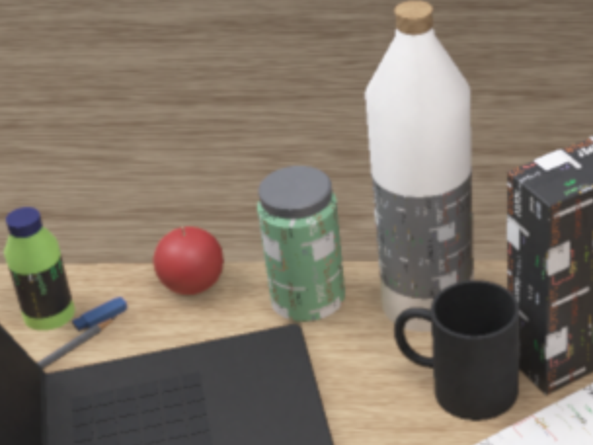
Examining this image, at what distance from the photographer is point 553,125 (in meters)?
2.834

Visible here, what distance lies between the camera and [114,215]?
8.933 feet

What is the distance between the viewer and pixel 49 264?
4.009 feet

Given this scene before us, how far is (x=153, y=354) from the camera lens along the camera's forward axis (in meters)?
1.200

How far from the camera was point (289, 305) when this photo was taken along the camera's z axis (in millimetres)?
1216

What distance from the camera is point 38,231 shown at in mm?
1209

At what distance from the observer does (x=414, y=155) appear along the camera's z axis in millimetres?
1084

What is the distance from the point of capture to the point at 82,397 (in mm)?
1164

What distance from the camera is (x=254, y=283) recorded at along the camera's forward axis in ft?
4.211
